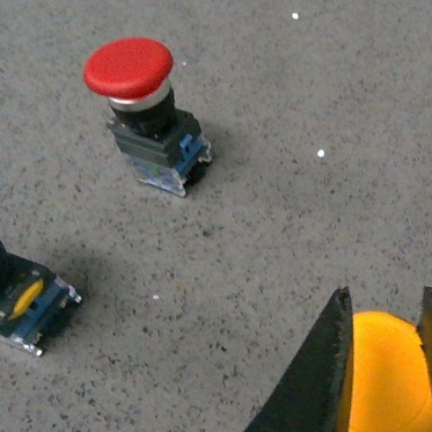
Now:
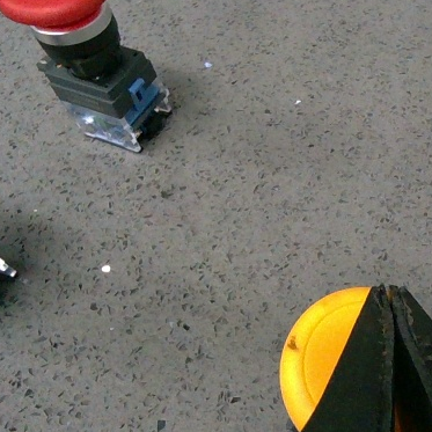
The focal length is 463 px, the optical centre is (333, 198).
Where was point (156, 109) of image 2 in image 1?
[200, 159]
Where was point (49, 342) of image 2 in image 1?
[108, 359]
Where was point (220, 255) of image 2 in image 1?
[253, 287]
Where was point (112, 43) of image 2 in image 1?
[169, 107]
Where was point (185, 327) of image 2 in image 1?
[223, 349]
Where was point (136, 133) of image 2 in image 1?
[182, 180]
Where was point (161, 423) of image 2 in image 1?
[202, 431]
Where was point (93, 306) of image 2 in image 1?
[144, 329]
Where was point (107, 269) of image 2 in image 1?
[156, 297]
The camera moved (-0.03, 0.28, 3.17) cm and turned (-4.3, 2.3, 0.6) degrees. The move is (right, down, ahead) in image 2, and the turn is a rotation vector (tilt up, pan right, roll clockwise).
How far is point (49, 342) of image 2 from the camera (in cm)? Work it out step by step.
Same point in image 1: (108, 359)
Lens distortion: too large to triangulate
Depth by eye: about 17.5 cm
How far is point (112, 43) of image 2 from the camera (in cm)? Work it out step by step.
Same point in image 1: (169, 107)
Lens distortion: small
Corrected for the turn = (169, 107) rotated by (4.3, -2.3, -0.6) degrees = (143, 70)
Disparity in x = 143 - 112 = 31 px
Pixels from centre = 143 - 333 = -190 px
Depth = (focal length * move right - pixels from centre * move ahead) / disparity = (463 * (-0.03) - (-190) * 3.17) / 31 = (-13.89 - (-602.3)) / 31 = 588.41 / 31 = 19.0 cm
